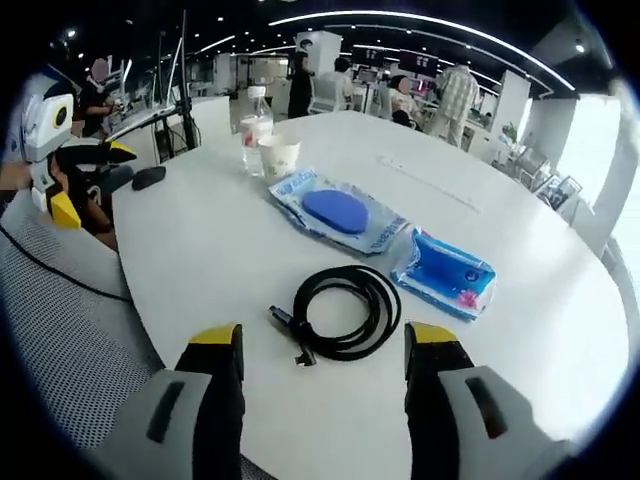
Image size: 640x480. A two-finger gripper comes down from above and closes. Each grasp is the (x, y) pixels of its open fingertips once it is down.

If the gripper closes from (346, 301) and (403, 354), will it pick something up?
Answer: Yes

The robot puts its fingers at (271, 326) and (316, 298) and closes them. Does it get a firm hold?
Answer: No

